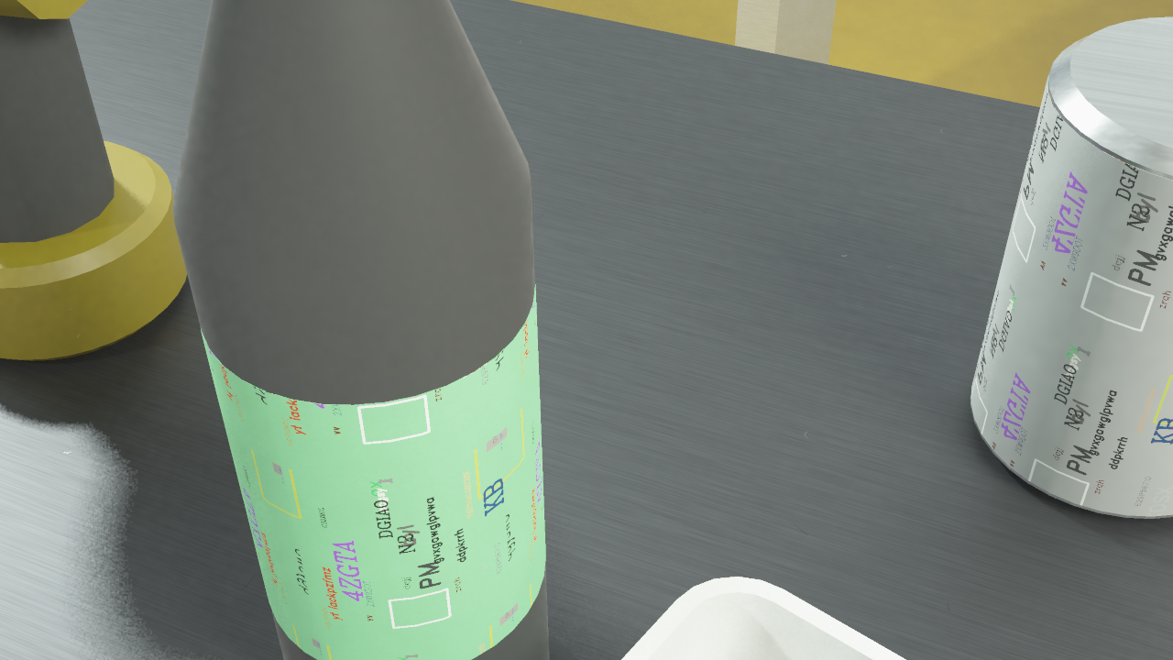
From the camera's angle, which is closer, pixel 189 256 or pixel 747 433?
pixel 189 256

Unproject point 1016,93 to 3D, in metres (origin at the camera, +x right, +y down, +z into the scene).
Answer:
(0.669, -0.369, 2.086)

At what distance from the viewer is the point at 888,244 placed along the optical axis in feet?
1.456

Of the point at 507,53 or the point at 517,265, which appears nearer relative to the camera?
the point at 517,265

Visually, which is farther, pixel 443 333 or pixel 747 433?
pixel 747 433

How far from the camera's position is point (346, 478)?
23.1 centimetres

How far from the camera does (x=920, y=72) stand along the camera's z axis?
2.136 meters

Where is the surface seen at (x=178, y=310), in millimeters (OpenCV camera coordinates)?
(-128, -6, 420)

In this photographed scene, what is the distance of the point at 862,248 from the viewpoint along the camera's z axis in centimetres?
44.2

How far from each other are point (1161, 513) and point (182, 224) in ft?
0.845

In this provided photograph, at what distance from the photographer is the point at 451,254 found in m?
0.209

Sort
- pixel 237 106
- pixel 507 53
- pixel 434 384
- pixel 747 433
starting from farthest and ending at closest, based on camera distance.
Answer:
pixel 507 53, pixel 747 433, pixel 434 384, pixel 237 106

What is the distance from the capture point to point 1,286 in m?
0.379

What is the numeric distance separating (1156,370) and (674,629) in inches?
5.39

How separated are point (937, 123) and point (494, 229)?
12.91 inches

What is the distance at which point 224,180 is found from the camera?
20.3cm

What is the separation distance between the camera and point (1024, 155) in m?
0.484

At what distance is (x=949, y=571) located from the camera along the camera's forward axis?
0.339 metres

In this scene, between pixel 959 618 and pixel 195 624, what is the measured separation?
0.186m

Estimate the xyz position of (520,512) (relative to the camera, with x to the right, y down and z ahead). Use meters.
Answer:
(-0.013, 0.035, 0.259)

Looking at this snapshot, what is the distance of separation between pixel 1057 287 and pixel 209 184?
0.206 meters

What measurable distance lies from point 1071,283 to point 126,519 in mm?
246

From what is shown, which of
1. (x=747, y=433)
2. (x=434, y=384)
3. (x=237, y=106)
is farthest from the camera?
(x=747, y=433)
